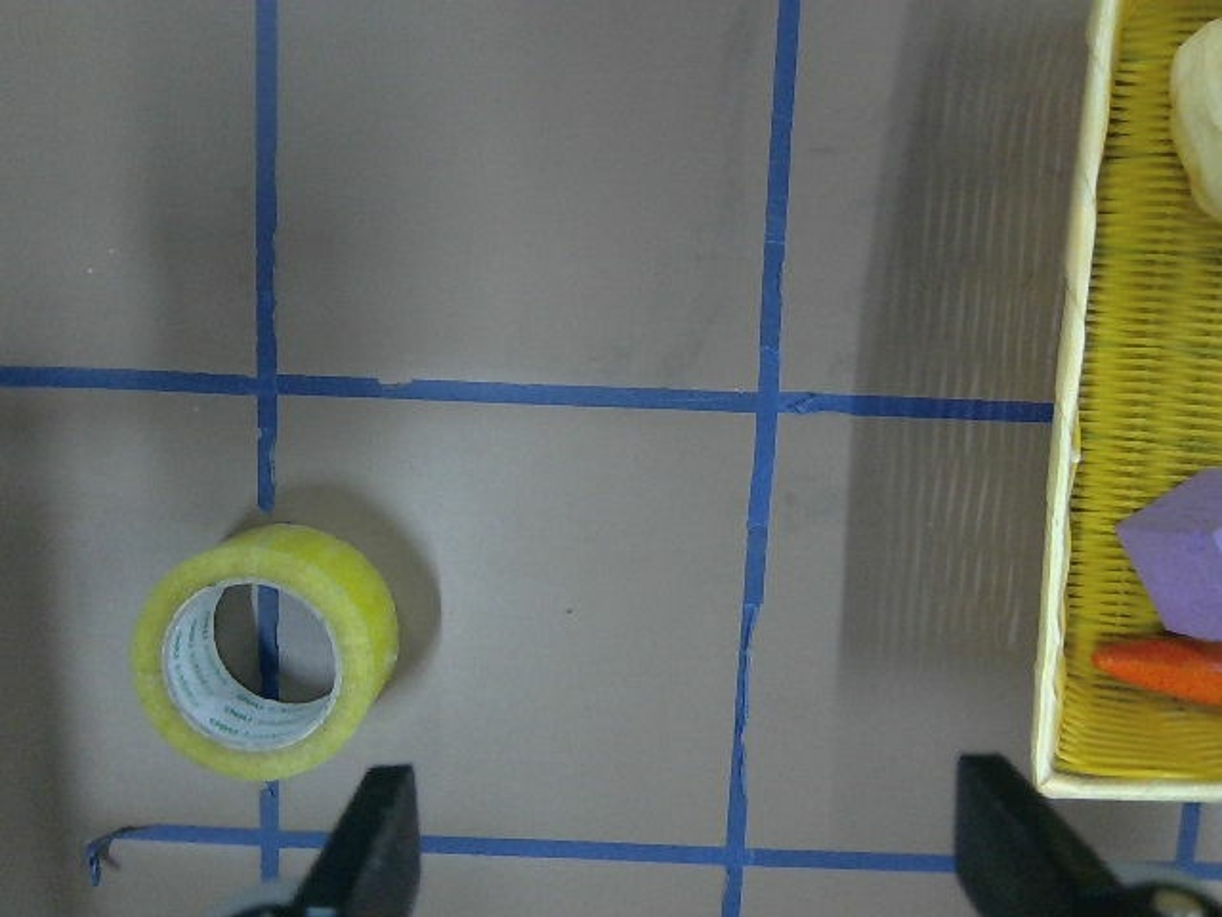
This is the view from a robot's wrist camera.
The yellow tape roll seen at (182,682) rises 5.1 cm from the work surface.
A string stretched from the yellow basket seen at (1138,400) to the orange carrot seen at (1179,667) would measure 12.7 cm.
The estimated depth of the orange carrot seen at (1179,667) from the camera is 41.0 cm.
